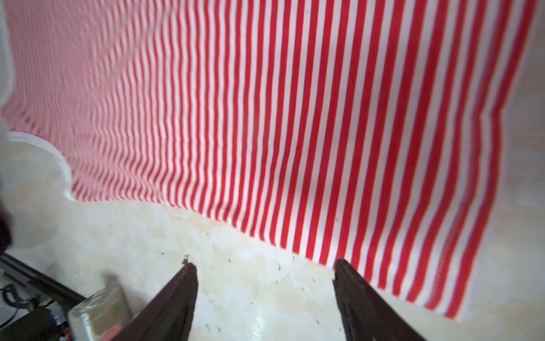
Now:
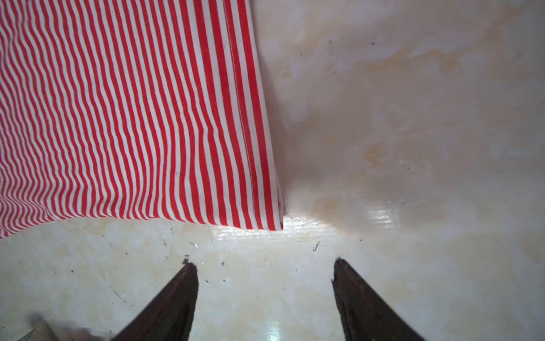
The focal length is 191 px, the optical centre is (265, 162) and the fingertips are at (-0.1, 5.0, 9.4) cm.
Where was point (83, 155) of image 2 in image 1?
[214, 153]
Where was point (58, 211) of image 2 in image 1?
[171, 198]
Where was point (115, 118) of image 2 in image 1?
[267, 128]
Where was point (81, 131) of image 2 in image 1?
[219, 128]
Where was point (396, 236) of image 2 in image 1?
out of view
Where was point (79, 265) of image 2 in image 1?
[171, 251]
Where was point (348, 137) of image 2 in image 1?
out of view
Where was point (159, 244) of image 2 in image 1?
[272, 266]
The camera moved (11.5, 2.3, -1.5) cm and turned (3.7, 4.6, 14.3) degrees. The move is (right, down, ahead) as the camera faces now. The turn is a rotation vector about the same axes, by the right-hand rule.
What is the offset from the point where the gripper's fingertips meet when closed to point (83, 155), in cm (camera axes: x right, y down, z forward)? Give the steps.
Same point in image 1: (214, 153)
Lens distortion: small
With the camera's turn undone = (214, 153) rotated by (-3.7, -4.6, -14.3) degrees = (198, 180)
Disparity in x = 198 - 83 = 115 px
Pixels from centre = 198 - 265 = -67 px
Depth = (focal length × move right - pixels from centre × move ahead) / disparity = (191 × 11.5 - (-67) × (-1.5)) / 115 = (2196.5 - 100.5) / 115 = 2096 / 115 = 18.2 cm
Right of the camera = (x - centre x) × depth / focal length = (83 - 265) × 18.2 / 191 = -17.3 cm
Down from the camera = (y - centre y) × depth / focal length = (155 - 162) × 18.2 / 191 = -0.7 cm
From the fingertips = (right, down, depth) - fingertips = (-17.3, -0.7, 18.2) - (-0.1, 5.0, 9.4) = (-17.2, -5.7, 8.8) cm
Would closing now pinch that exact spot? no
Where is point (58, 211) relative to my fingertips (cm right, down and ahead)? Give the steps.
Same point in image 1: (171, 198)
Lens distortion: small
With the camera's turn undone = (171, 198) rotated by (-3.7, -4.6, -14.3) degrees = (164, 238)
Disparity in x = 164 - 58 = 106 px
Pixels from centre = 164 - 265 = -101 px
Depth = (focal length × move right - pixels from centre × move ahead) / disparity = (191 × 11.5 - (-101) × (-1.5)) / 106 = (2196.5 - 151.5) / 106 = 2045 / 106 = 19.3 cm
Right of the camera ≈ -21.0 cm
Down from the camera ≈ 4.6 cm
From the fingertips = (right, down, depth) - fingertips = (-21.0, 4.6, 19.3) - (-0.1, 5.0, 9.4) = (-20.9, -0.4, 9.9) cm
Would closing now pinch that exact spot? no
